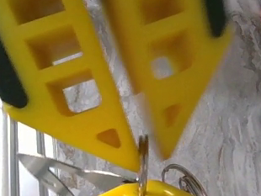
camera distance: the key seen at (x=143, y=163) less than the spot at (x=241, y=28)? yep
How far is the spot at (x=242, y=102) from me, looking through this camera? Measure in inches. 16.0 in
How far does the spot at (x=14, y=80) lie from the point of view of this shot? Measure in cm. 7.3 cm
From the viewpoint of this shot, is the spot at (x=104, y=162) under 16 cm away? nope
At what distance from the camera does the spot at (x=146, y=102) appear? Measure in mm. 81 mm
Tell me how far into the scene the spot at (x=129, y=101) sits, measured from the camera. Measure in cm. 40.6 cm
